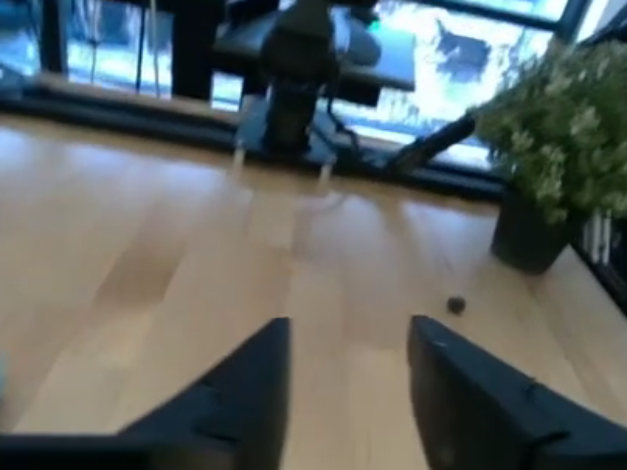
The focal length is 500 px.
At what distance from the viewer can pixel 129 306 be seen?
366mm

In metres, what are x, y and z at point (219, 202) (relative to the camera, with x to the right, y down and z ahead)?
(-0.099, -0.034, 0.528)

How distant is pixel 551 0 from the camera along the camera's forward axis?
3118mm

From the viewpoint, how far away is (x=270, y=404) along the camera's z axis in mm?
76

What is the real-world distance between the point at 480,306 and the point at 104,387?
1.055ft

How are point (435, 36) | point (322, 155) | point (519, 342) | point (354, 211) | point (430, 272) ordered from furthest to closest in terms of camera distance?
1. point (435, 36)
2. point (322, 155)
3. point (354, 211)
4. point (430, 272)
5. point (519, 342)

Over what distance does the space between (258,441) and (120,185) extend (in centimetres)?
49.2

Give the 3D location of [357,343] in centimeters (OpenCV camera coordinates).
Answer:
(3.3, 8.3, 38.0)

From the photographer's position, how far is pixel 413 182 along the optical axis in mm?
647

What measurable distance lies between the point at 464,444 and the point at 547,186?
15.49 inches

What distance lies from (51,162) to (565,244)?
53.7 cm

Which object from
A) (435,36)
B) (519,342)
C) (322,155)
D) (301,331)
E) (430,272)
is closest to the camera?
(301,331)

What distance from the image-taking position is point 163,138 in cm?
62.7

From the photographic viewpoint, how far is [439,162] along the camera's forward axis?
26.92 inches

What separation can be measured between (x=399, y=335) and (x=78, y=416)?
0.237 meters

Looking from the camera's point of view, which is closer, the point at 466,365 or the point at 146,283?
the point at 466,365

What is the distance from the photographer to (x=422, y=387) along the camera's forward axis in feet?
0.299

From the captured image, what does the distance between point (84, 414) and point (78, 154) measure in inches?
14.28

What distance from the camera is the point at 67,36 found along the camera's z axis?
6.224 feet

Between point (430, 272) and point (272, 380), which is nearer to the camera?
point (272, 380)

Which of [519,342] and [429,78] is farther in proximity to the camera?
[429,78]

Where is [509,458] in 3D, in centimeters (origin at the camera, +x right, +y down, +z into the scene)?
(2.5, 2.8, 6.2)

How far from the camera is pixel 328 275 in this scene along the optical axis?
451 mm
